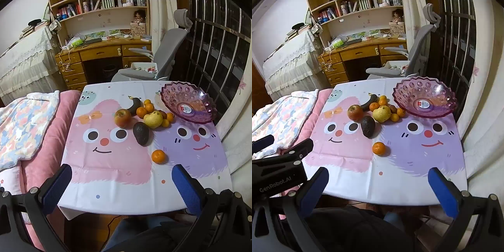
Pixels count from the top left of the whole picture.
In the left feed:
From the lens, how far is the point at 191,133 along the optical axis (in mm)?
437

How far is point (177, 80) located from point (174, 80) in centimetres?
3.3

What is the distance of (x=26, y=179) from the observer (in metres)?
0.465

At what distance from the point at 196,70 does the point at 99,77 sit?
1442 mm

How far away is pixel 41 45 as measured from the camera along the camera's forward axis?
0.975m

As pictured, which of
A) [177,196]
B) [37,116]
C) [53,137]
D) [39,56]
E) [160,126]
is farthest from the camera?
[39,56]

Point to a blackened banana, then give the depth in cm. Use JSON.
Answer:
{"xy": [135, 105], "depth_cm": 50.6}

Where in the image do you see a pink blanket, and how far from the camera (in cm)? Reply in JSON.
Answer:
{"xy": [44, 136], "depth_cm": 62.5}

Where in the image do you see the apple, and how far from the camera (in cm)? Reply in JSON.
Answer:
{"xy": [122, 118], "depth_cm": 43.1}

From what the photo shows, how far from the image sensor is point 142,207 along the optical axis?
29.5cm

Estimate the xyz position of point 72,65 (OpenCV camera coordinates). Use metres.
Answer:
(-0.649, -0.771, 1.246)

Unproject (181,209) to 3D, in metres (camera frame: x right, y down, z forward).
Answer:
(0.180, 0.258, 0.278)

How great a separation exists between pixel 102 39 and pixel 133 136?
1.464m

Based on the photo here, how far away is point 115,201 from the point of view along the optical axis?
0.311 m

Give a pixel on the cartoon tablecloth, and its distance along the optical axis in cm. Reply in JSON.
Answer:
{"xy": [113, 174], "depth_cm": 36.4}

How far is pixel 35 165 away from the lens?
50.8cm

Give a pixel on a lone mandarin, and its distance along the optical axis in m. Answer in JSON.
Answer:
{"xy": [158, 156], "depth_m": 0.360}

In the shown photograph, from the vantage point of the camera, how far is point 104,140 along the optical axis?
1.457 feet

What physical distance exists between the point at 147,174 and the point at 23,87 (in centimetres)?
198.7

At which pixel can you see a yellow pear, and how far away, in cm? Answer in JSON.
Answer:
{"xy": [153, 119], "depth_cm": 41.6}

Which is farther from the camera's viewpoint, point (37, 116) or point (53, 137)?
point (37, 116)

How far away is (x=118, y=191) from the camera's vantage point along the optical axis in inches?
12.97

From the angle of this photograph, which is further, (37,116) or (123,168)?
(37,116)
